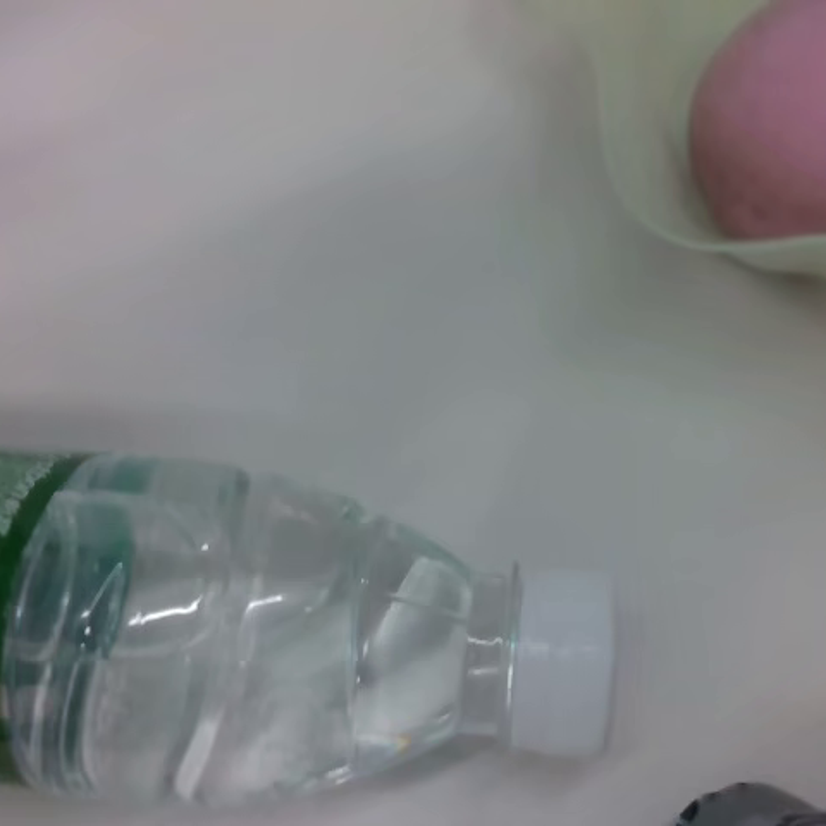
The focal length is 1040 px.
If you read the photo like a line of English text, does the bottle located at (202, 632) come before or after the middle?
Before.

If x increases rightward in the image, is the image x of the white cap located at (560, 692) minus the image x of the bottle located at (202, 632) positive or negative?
Positive.

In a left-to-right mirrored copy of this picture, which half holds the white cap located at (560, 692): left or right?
Left.

